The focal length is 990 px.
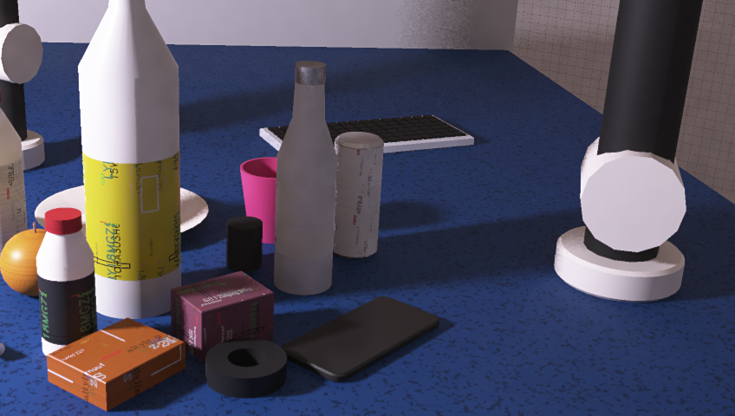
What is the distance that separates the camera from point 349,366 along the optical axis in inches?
33.87

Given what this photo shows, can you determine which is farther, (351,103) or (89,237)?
(351,103)

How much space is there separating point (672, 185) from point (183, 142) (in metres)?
0.745

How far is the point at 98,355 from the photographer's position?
81.7 centimetres

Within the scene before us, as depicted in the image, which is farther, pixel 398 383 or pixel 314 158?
pixel 314 158

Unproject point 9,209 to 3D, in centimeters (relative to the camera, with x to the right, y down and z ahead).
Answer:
(-36.8, 0.1, 101.8)

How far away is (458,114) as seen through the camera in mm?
1688

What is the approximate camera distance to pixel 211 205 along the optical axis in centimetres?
122.3

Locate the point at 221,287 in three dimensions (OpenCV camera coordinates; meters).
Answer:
(-0.132, 0.072, 0.897)

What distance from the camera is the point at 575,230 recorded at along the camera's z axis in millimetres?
1117

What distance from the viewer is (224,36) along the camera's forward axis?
2.101 meters

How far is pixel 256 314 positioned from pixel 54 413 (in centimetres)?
19.4

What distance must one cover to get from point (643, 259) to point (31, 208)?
2.322 ft

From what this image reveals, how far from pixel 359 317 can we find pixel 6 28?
2.047 feet

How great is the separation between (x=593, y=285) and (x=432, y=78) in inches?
37.85

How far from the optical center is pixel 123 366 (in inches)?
31.63

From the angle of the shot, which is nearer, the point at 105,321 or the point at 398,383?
the point at 398,383

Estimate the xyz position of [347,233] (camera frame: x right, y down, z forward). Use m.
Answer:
(-0.022, 0.028, 1.080)

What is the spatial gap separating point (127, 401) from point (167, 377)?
0.150 ft

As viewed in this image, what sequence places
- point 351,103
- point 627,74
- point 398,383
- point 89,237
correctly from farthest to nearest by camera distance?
1. point 351,103
2. point 627,74
3. point 89,237
4. point 398,383

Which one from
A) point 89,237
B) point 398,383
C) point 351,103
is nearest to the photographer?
point 398,383

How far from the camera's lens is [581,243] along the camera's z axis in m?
1.082

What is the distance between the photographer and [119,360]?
812 mm
